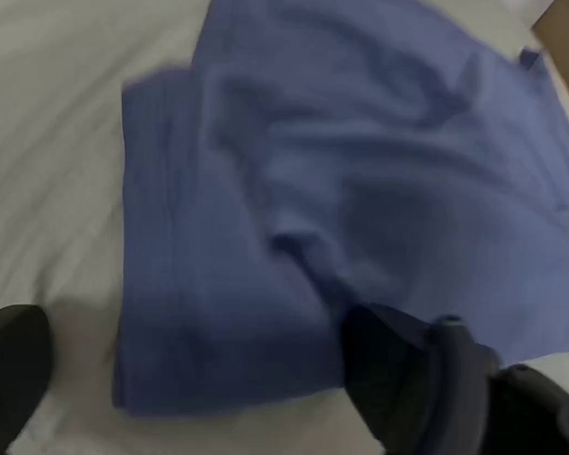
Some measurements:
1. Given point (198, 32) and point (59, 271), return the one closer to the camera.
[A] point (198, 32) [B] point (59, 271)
B
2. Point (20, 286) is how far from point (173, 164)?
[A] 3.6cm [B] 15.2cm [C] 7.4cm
C
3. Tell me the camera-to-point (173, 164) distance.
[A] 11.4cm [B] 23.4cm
A
